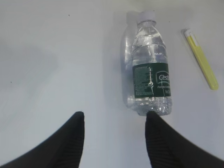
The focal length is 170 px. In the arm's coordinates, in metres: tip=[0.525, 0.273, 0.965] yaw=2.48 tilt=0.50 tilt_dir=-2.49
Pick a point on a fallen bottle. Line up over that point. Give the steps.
Fallen bottle: pixel (150, 70)
Going straight down, the gripper lands at: (98, 107)
Gap right in the image ≈ 0.076 m
Gap up in the image ≈ 0.060 m
Image right, in the arm's axes = (cos(yaw), sin(yaw)) = (cos(2.48), sin(2.48)) = (-0.789, 0.614)
Image up, in the arm's axes = (-sin(yaw), cos(yaw)) = (-0.614, -0.789)
Move = gap right · image right + gap up · image up = 0.076 · (-0.789, 0.614) + 0.060 · (-0.614, -0.789) = (-0.097, -0.001) m
Goal = tip + move = (0.525, 0.273) + (-0.097, -0.001) = (0.428, 0.272) m
Distance to move = √((-0.097)² + (-0.001)²) = 0.097 m
Lined up to begin with (within 0.02 m)? 0.097 ≥ 0.02, so no
